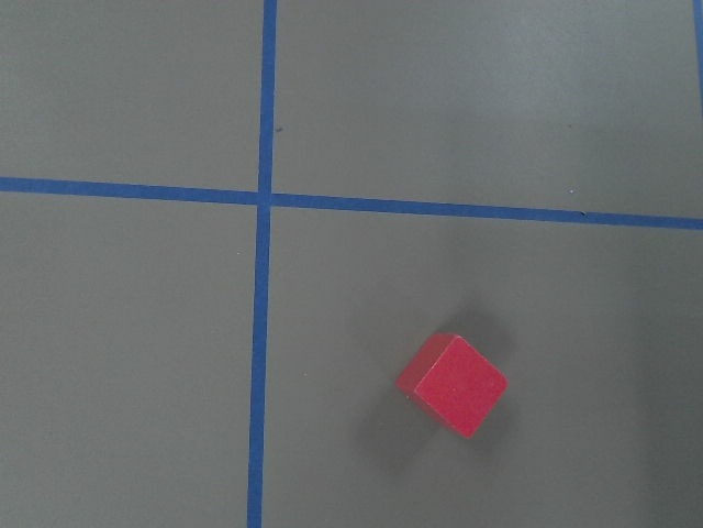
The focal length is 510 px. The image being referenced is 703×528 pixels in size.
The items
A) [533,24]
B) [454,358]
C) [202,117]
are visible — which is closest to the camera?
[454,358]

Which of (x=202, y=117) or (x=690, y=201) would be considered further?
(x=690, y=201)

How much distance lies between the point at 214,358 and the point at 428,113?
0.26 m

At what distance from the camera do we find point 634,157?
17.75 inches

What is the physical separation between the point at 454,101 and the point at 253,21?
0.17m

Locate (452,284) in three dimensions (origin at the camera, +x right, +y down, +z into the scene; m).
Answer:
(0.080, 0.014, 0.406)

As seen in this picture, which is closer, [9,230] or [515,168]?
[9,230]

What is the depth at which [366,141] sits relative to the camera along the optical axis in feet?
1.33

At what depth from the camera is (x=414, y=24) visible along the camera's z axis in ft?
1.40

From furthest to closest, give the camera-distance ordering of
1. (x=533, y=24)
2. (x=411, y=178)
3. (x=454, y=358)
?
(x=533, y=24) > (x=411, y=178) > (x=454, y=358)

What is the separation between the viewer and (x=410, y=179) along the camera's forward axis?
1.344 ft

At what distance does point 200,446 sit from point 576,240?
13.34 inches

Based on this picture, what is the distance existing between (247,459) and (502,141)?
32.1 centimetres

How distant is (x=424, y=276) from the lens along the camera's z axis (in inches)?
15.87

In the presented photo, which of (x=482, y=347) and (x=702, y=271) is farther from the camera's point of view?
(x=702, y=271)

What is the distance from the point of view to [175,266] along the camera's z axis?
1.210 feet

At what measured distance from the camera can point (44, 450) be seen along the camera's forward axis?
13.39 inches

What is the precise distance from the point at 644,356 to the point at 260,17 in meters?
0.42

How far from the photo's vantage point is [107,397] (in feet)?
1.15

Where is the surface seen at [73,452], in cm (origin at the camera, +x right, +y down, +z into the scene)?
(-18.8, 12.6, 34.3)

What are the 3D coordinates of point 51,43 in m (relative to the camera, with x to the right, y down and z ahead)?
(-0.219, -0.162, 0.370)

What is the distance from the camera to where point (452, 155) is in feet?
1.37

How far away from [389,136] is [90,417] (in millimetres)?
301
